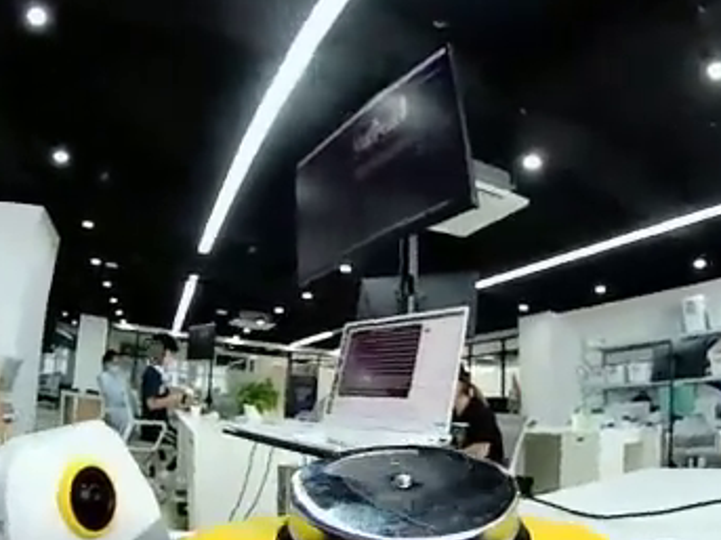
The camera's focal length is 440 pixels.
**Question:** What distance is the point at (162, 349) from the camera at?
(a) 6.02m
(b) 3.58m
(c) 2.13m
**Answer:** b

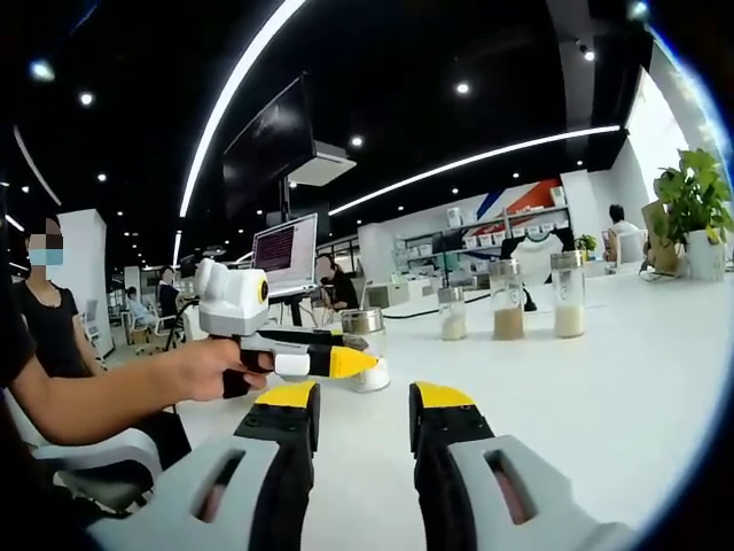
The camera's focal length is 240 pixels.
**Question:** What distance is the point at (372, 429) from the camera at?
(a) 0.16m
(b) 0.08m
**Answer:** a

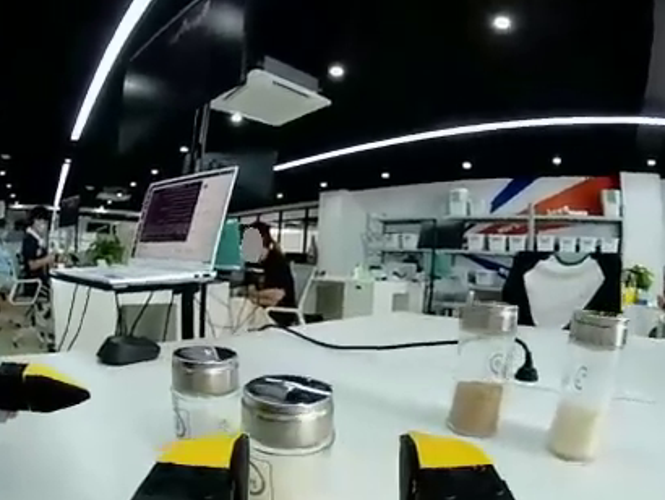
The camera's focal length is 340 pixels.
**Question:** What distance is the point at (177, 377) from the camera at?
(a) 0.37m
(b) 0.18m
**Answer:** b

